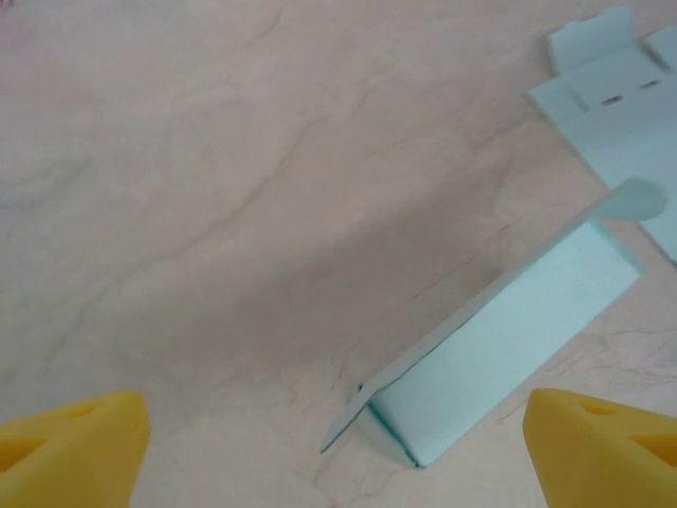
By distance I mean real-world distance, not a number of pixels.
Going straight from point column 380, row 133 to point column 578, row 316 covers 9in.
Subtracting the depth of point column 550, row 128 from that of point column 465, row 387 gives -7in.
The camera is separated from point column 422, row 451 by 7in.
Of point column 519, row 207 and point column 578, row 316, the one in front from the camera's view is point column 578, row 316.
